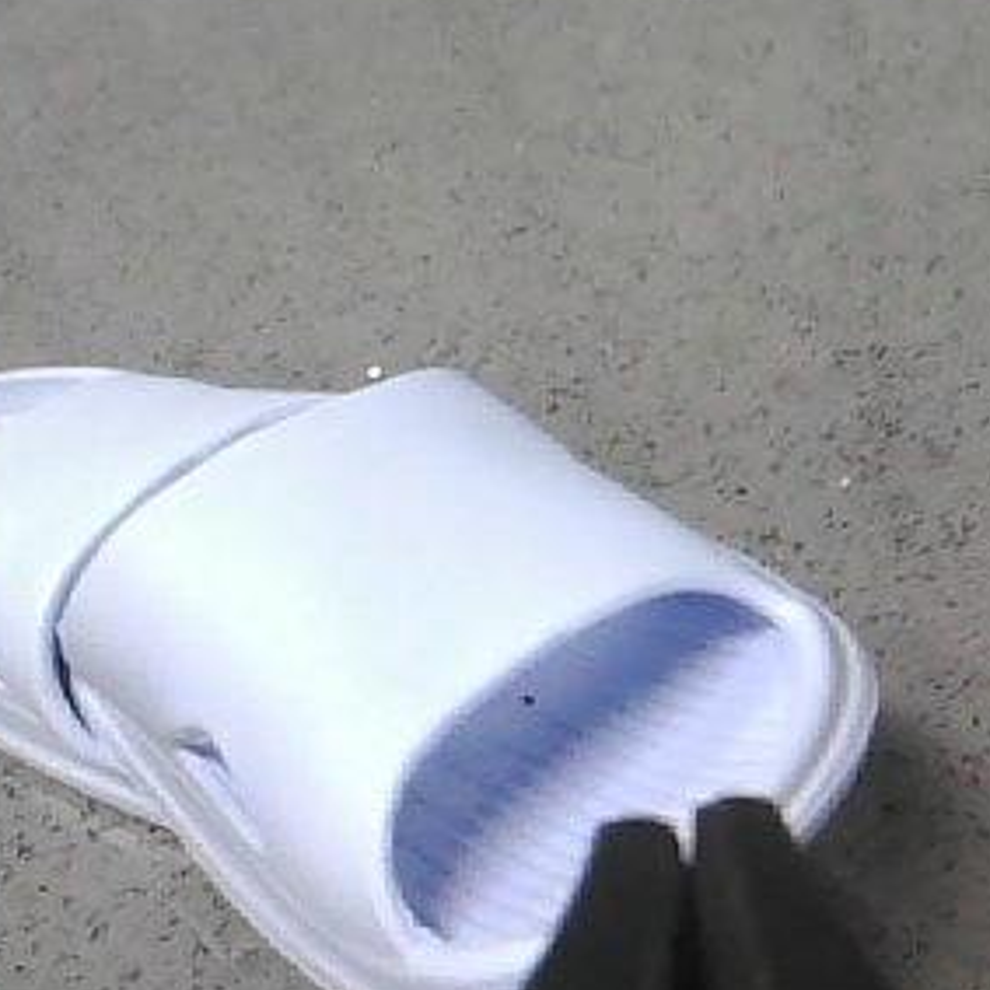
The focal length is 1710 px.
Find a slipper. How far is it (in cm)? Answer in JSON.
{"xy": [365, 638], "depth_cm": 26.1}
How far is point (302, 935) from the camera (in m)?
0.266
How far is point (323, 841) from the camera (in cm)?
24.8
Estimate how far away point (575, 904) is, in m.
0.100
